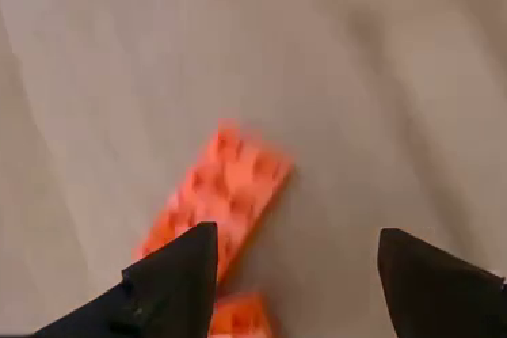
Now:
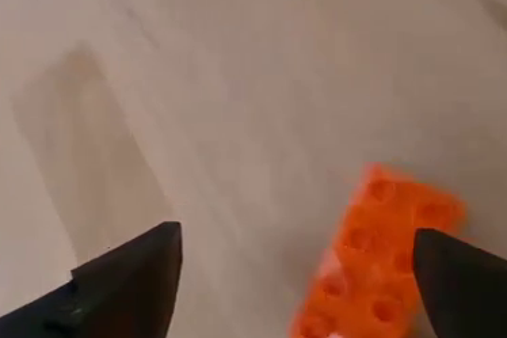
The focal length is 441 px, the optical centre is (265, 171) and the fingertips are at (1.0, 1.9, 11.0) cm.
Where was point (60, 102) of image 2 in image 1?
out of view
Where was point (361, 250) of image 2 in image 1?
[206, 193]
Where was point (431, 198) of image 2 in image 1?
[266, 155]
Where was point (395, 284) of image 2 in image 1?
[229, 223]
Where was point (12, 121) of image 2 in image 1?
out of view
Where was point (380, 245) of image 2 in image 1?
[222, 190]
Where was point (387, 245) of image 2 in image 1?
[227, 190]
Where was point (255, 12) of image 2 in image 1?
out of view
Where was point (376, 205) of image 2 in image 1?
[222, 157]
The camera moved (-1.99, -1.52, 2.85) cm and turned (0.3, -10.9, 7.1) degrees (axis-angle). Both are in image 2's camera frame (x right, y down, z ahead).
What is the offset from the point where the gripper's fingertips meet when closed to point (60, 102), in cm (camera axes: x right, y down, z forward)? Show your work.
Match in image 1: out of view, so can't triangulate
Depth by eye ~ 20.1 cm
Right of the camera = (x - centre x) * depth / focal length = (60 - 265) * 20.1 / 441 = -9.3 cm
Down from the camera = (y - centre y) * depth / focal length = (102 - 171) * 20.1 / 441 = -3.1 cm
Offset = (right, down, depth) - fingertips = (-9.3, -3.1, 20.1) - (1.0, 1.9, 11.0) = (-10.3, -5.0, 9.1) cm
Is that point where the fingertips would close? no
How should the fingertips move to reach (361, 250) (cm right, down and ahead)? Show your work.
Match in image 1: (206, 193)
Lens distortion: small
Corrected for the turn = (206, 193) rotated by (-0.3, 10.9, -7.1) degrees = (293, 197)
Parallax in x = 293 - 361 = -68 px
Pixels from centre = 293 - 265 = 28 px
Depth = (focal length * move right - pixels from centre * move ahead) / parallax = (441 * (-1.99) - 28 * 2.85) / (-68) = (-877.59 - 79.8) / (-68) = -957.39 / (-68) = 14.1 cm
Right of the camera = (x - centre x) * depth / focal length = (361 - 265) * 14.1 / 441 = 3.1 cm
Down from the camera = (y - centre y) * depth / focal length = (250 - 171) * 14.1 / 441 = 2.5 cm
Offset = (right, down, depth) - fingertips = (3.1, 2.5, 14.1) - (1.0, 1.9, 11.0) = (2.1, 0.6, 3.1) cm
Is that point where the fingertips would close? no
